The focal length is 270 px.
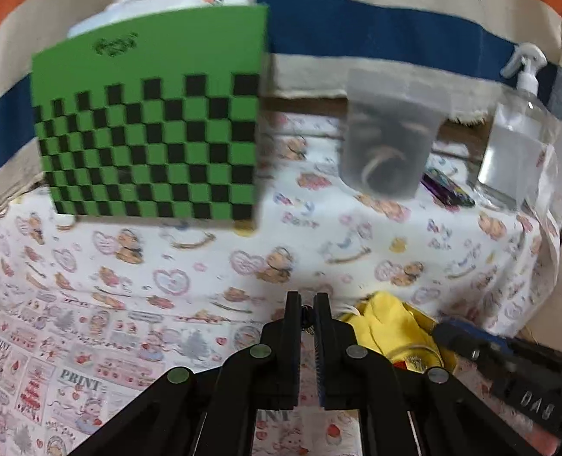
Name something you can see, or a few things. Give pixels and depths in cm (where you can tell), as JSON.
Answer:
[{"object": "green checkered box", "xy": [149, 133], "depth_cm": 13.5}, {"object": "clear tub", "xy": [391, 142]}, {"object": "pump bottle", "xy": [516, 145], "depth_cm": 20.6}]

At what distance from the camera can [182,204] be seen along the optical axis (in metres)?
0.164

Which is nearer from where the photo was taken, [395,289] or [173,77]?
[173,77]

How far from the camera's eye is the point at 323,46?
21.0cm

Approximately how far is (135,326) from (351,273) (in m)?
0.229

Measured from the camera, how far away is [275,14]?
187 mm

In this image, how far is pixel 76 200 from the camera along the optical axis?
15.7 cm

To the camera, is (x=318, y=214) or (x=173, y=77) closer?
(x=173, y=77)

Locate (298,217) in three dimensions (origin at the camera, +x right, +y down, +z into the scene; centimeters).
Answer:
(1.3, -0.8, 19.9)

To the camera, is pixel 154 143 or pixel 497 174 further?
pixel 497 174

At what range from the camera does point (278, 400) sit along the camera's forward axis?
0.064 meters

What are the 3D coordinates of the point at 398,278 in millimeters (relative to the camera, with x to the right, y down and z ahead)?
(116, 50, 241)

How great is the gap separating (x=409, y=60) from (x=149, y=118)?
24.5 centimetres

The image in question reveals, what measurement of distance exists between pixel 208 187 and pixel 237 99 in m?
0.056

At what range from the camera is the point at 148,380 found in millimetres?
191

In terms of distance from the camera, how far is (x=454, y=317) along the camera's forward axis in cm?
28.1

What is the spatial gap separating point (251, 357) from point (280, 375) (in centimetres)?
1.0

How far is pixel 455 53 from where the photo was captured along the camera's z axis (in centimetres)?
17.8
